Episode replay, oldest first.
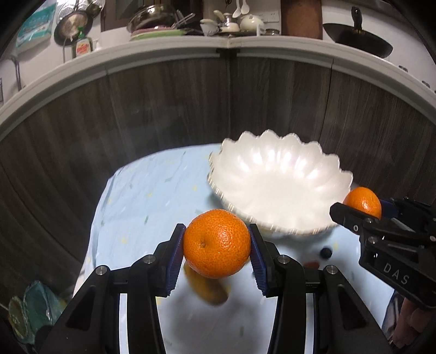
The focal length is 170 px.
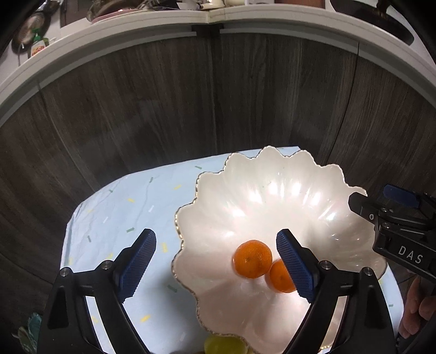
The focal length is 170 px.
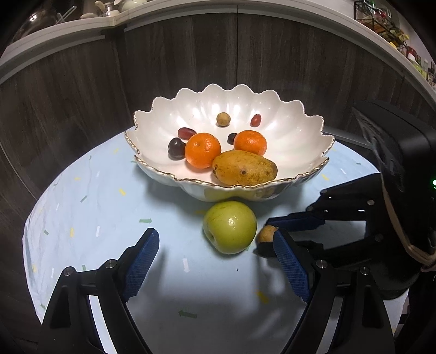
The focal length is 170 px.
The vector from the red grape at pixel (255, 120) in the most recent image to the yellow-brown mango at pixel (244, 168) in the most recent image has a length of 16.6 centimeters.
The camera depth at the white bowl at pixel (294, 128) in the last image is 25.6 centimeters.
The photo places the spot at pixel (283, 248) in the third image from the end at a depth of 23.5 centimeters.
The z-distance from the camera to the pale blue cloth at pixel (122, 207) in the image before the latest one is 27.8 centimeters.
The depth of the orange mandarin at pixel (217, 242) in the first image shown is 9.2 centimeters.
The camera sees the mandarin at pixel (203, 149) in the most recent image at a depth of 19.9 centimeters.
